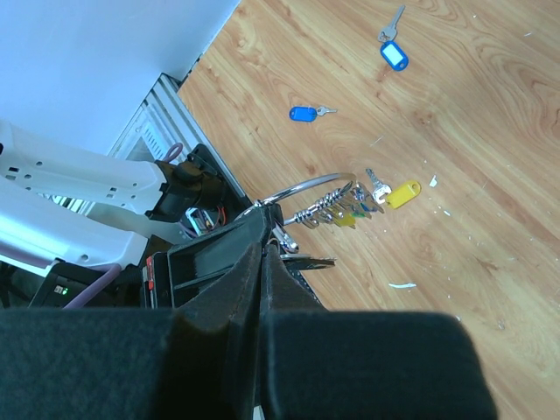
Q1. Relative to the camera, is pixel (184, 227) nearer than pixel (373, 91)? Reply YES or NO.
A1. NO

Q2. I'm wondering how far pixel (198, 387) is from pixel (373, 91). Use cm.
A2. 49.3

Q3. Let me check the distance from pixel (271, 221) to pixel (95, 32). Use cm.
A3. 61.3

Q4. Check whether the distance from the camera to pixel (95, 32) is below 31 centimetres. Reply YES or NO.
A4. NO

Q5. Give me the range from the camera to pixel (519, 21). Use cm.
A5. 38.8

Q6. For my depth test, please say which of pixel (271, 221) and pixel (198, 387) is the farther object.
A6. pixel (271, 221)

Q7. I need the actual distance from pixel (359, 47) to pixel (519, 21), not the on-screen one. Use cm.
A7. 19.1

